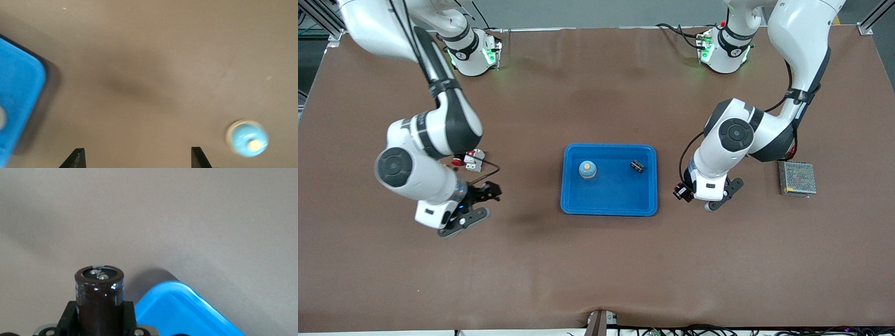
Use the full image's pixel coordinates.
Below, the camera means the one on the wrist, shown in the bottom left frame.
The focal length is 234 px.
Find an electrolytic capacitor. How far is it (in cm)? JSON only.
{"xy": [99, 319], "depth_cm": 13.1}
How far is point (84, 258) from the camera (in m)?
0.294
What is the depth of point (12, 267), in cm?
28.9
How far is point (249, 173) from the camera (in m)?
0.293
